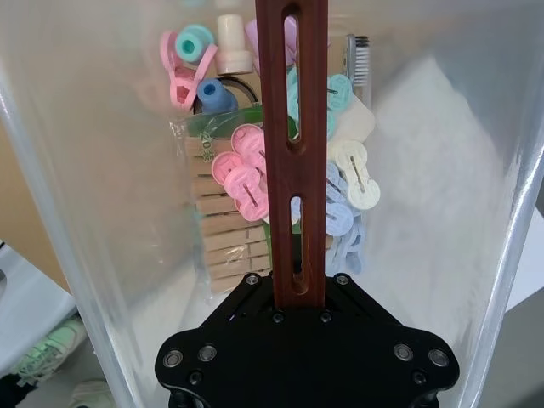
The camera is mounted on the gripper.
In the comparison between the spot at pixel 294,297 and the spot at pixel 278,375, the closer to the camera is the spot at pixel 278,375.
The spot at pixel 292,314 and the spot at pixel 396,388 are 41 millimeters apart.
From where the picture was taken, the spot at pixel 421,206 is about 361 millimeters away.
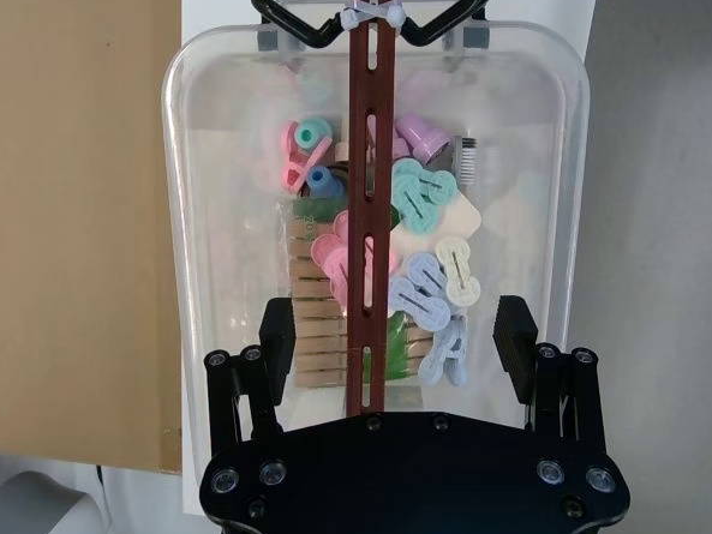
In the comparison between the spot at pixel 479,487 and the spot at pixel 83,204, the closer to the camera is the spot at pixel 479,487.
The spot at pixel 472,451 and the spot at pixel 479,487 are 10 millimeters apart.
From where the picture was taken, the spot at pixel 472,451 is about 113 millimeters away.
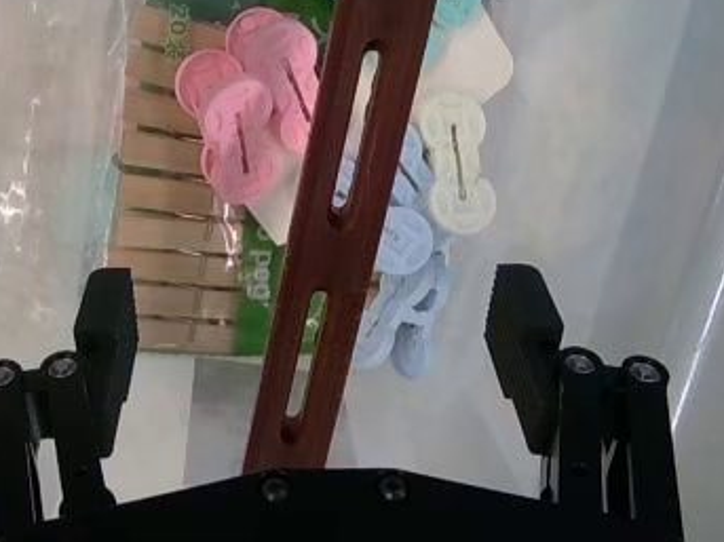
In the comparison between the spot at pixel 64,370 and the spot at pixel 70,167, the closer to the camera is the spot at pixel 64,370.
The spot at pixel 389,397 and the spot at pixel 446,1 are 181 millimeters apart.
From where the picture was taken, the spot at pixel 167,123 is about 320 millimeters away.
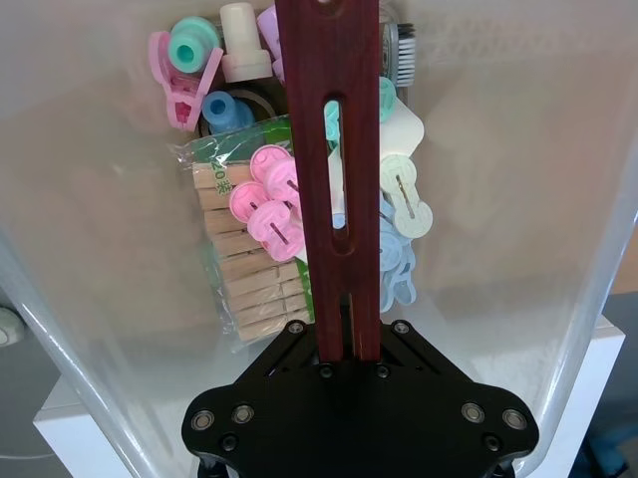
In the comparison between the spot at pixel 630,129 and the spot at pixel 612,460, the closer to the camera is the spot at pixel 630,129.
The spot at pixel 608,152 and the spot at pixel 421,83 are 159 millimeters apart.
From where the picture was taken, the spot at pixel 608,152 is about 283 millimeters away.
